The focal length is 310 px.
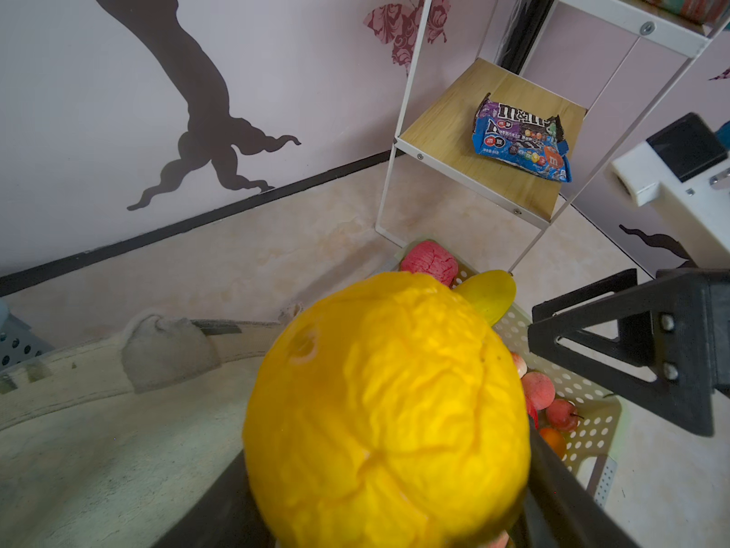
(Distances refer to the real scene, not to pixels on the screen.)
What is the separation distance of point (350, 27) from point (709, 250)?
0.473 m

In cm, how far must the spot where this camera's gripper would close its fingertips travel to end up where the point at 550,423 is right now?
35.4

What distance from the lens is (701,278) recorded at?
0.122m

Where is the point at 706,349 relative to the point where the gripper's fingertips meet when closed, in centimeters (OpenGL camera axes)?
(14.1, 1.6, -2.5)

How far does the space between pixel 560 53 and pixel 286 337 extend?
2.487 feet

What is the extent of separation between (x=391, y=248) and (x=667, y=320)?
36.9cm

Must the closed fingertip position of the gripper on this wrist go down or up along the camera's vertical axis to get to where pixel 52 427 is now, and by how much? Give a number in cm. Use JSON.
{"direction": "down", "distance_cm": 2.2}

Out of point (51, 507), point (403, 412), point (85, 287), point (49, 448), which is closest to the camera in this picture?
point (403, 412)

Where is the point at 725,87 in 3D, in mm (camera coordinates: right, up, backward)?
(526, 253, -390)

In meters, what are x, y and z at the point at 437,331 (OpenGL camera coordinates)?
(0.016, -0.011, -0.064)

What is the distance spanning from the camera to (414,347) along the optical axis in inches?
2.40

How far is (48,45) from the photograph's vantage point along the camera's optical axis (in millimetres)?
299

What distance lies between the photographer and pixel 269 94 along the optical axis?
1.438ft

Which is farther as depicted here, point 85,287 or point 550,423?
point 85,287

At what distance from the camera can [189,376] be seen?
167 millimetres

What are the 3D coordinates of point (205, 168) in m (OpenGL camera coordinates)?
(-0.230, 0.144, -0.460)

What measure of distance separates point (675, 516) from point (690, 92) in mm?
553

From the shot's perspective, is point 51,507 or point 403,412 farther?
point 51,507

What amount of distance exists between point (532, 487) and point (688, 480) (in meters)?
0.497

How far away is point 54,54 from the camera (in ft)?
1.000

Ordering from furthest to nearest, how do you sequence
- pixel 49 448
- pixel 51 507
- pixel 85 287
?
pixel 85 287
pixel 51 507
pixel 49 448

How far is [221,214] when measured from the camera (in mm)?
496

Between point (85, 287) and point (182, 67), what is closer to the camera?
point (182, 67)

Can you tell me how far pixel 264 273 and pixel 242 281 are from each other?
0.031m

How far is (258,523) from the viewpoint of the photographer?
76 millimetres

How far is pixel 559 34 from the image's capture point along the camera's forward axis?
0.546 meters

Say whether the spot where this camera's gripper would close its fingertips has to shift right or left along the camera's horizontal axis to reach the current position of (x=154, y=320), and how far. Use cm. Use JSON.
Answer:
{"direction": "left", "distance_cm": 10.5}
